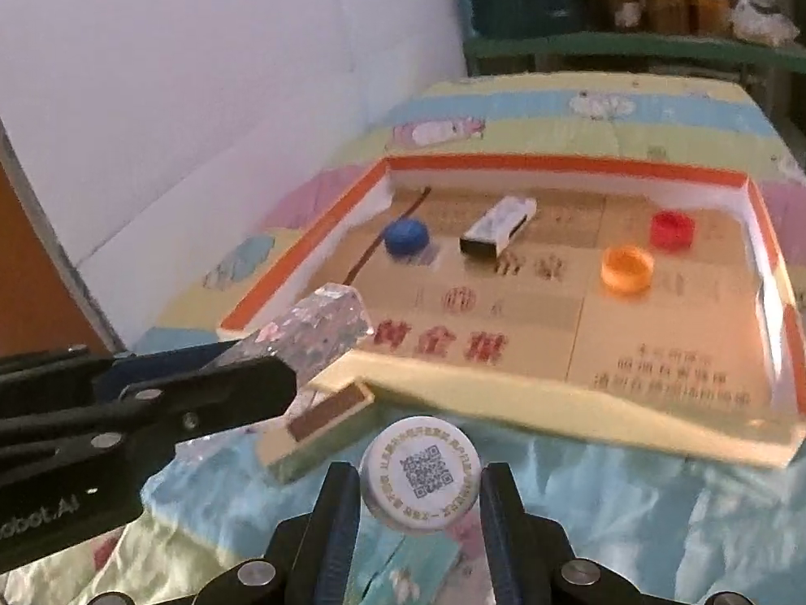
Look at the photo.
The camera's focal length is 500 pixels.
The true width of the white bottle cap at (421, 471) is 3.0 centimetres.
A straight line from the red cap at (669, 228) to the white bottle cap at (421, 471) would be 24.9 centimetres long.
The blue cap at (407, 236) lies at roughly 32.0 centimetres from the camera.
In this image, the depth of the red cap at (669, 228) is roughly 28.2 centimetres.
